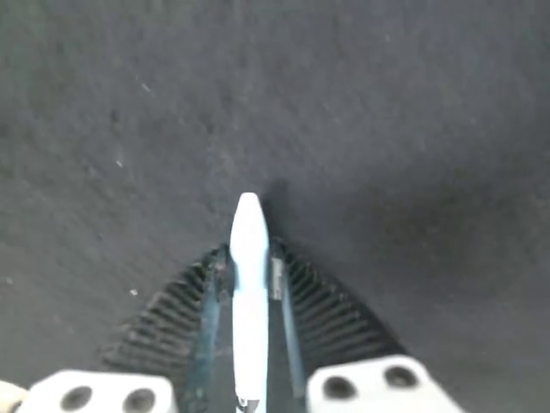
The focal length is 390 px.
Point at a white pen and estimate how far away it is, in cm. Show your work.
Position in the image: (249, 241)
Edges: (232, 302), (267, 302)
Apparent size = 267 − 232 = 35 px
Actual size ≈ 1.2 cm
Distance = focal length × actual size / apparent size = 390 × 1.2 / 35 = 13.4 cm
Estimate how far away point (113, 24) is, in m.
0.11
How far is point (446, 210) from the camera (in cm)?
12.3
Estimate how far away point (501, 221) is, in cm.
12.3
